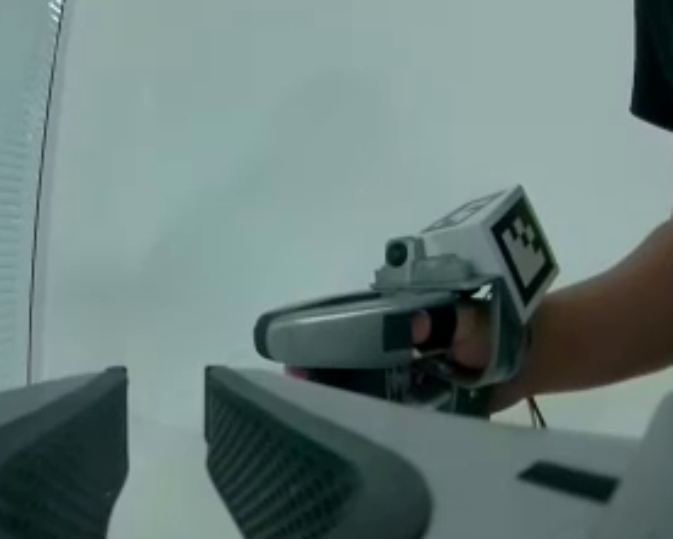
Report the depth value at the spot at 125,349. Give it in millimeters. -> 835 mm
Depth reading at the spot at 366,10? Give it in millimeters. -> 788 mm
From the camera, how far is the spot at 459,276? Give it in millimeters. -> 234 mm
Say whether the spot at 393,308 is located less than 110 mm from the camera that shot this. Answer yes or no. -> No
